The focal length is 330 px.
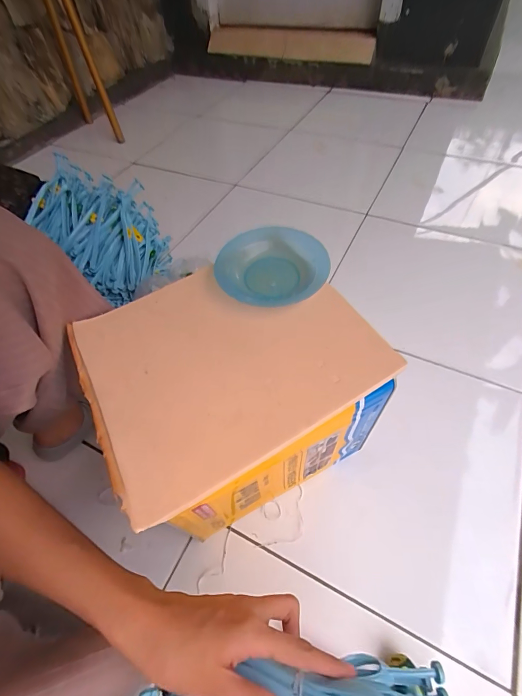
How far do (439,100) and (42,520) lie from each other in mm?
1554

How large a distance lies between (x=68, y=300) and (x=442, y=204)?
167.6 cm

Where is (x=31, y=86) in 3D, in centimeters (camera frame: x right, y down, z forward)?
(-72.0, -81.9, 104.0)

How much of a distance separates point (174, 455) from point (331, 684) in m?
0.195

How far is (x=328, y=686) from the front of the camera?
0.751 feet

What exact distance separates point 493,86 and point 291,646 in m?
1.638

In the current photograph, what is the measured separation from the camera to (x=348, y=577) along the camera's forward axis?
16.94 inches

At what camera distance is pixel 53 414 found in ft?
1.293

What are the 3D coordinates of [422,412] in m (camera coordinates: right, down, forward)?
(0.272, 0.108, 0.559)

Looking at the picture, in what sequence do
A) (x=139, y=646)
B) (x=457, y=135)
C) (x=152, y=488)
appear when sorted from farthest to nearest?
(x=457, y=135), (x=152, y=488), (x=139, y=646)

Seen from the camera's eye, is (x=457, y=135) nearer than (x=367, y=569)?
No

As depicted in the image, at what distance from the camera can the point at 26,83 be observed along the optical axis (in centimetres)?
102.4

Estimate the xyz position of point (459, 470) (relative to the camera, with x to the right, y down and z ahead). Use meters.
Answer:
(0.311, 0.192, 0.521)

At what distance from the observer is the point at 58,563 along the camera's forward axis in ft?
0.756

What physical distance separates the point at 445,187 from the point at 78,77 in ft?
4.799

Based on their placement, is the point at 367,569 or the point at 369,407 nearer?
the point at 369,407

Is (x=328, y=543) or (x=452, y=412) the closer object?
(x=328, y=543)

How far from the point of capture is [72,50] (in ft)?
3.431

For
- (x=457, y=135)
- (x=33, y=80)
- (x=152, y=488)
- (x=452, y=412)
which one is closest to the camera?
(x=152, y=488)

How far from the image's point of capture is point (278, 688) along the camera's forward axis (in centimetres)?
22.9

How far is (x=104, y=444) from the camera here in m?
0.287

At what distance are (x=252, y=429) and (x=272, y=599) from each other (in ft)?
0.431

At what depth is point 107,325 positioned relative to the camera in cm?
36.7
